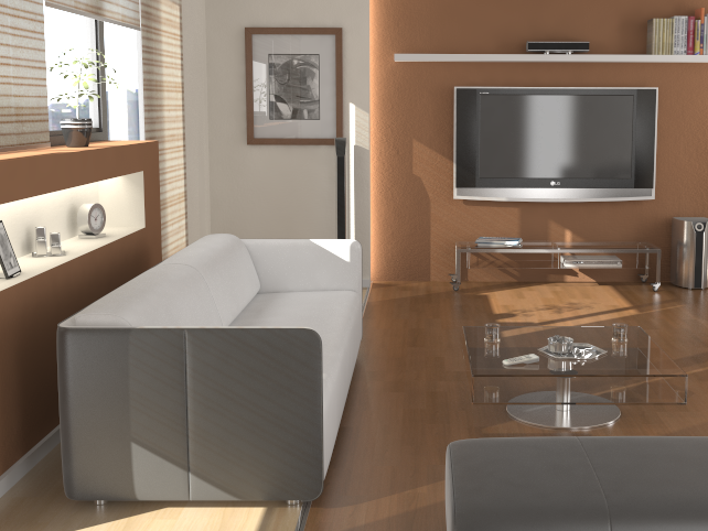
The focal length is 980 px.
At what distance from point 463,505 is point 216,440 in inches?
41.8

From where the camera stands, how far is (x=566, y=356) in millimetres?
4313

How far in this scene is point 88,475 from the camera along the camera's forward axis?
3.47 m

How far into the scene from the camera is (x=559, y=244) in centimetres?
752

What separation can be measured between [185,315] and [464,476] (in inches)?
61.8

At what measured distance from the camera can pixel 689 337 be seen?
5.88 meters

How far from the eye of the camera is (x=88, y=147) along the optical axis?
4.90 metres

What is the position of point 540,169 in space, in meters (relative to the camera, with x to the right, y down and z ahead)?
(1.47, -0.76, 7.58)

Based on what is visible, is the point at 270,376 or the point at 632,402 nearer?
the point at 270,376

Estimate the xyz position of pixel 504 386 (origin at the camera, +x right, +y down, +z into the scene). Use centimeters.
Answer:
(66, 53, 430)

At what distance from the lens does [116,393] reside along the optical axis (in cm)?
341

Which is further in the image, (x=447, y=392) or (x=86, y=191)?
(x=86, y=191)

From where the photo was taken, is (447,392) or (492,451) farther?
(447,392)

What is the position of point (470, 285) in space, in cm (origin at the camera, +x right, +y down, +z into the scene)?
(92, 16, 766)

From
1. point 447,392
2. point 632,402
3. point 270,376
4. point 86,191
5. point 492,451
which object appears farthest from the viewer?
point 86,191

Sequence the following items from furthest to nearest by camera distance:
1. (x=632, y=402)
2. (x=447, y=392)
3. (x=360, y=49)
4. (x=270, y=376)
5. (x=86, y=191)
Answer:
(x=360, y=49), (x=86, y=191), (x=447, y=392), (x=632, y=402), (x=270, y=376)

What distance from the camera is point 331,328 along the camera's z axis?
455cm

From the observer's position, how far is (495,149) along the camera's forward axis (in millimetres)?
7584

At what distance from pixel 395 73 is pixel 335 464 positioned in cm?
439

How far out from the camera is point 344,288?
5.52 meters

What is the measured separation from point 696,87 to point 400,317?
10.2 feet

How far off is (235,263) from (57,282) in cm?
106

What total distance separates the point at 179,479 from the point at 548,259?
4908 mm
